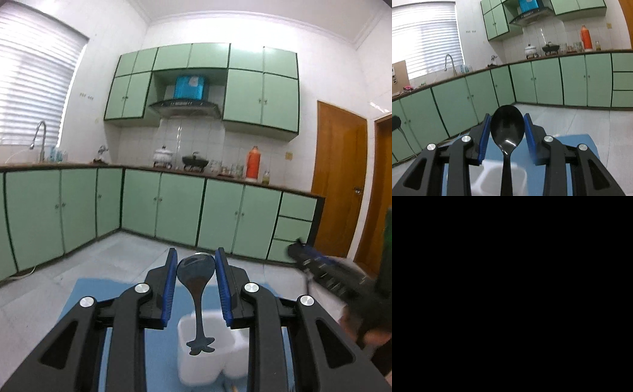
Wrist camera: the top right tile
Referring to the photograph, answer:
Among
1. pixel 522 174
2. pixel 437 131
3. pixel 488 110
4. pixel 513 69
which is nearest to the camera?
pixel 522 174

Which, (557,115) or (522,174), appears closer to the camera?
(522,174)

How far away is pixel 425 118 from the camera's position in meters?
1.102

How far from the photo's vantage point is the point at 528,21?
180.4 cm

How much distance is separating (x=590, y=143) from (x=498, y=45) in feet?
8.651

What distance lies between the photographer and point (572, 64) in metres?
1.337

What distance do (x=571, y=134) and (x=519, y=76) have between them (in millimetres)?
1276

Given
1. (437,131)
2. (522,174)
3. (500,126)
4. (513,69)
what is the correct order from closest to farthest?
(500,126), (522,174), (437,131), (513,69)

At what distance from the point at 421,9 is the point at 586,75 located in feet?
9.239

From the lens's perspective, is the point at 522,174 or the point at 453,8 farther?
the point at 453,8

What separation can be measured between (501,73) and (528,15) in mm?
1060

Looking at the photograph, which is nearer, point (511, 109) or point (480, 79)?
point (511, 109)

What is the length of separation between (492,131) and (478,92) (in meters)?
1.568

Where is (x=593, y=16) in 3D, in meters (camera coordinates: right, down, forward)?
(1.286, -1.214, 1.164)

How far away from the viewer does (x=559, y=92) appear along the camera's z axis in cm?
160.7

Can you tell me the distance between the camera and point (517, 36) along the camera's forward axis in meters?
2.285

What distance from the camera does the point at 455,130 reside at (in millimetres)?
1392

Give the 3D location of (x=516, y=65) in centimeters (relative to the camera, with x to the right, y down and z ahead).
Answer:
(6.0, -54.0, 195.0)

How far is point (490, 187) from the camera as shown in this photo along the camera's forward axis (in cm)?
16.8

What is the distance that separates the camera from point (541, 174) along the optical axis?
10.73 inches

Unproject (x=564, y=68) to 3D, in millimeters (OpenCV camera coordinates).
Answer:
(696, -378, 1433)

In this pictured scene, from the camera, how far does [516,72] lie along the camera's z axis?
199.2 cm

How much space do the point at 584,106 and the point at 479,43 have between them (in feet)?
7.258
